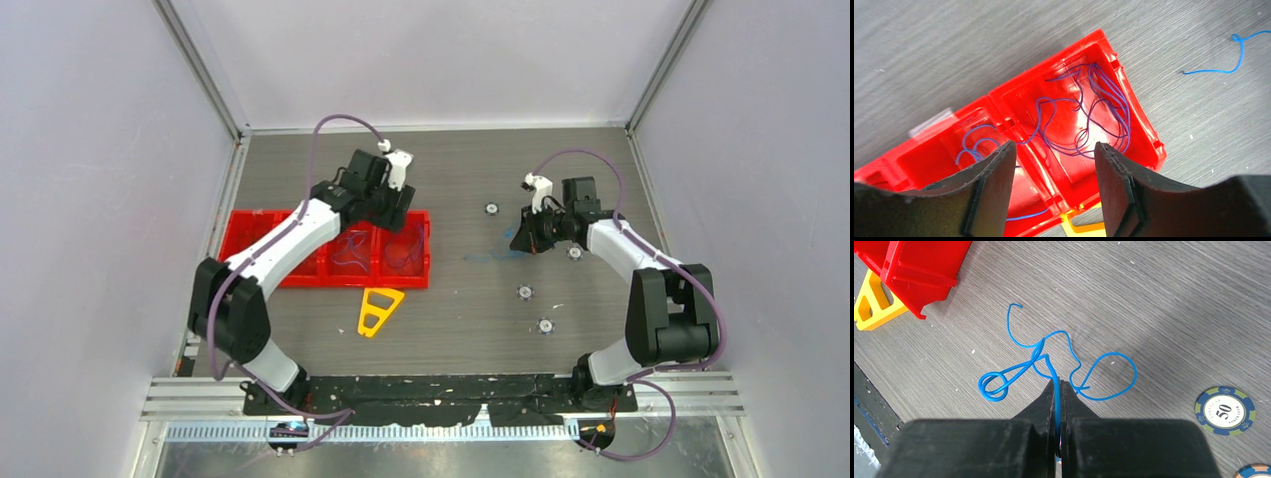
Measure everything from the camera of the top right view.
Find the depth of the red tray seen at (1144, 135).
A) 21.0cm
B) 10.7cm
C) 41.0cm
A
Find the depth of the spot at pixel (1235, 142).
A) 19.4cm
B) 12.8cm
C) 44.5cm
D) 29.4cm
D
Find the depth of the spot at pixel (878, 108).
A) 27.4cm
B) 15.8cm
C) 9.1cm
A
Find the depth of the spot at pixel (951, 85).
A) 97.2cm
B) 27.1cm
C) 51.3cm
B
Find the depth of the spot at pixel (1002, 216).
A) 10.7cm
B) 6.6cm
A
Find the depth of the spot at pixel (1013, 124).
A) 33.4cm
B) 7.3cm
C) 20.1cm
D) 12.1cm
C
